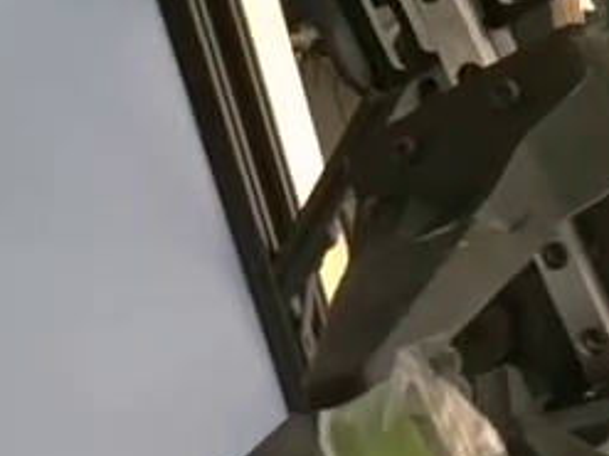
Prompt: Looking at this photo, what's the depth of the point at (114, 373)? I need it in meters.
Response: 0.377

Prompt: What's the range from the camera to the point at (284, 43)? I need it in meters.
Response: 0.623

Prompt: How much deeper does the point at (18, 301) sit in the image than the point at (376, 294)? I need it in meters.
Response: 0.206

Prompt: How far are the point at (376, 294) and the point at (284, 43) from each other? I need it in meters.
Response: 0.519

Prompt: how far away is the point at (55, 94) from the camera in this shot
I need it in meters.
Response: 0.380

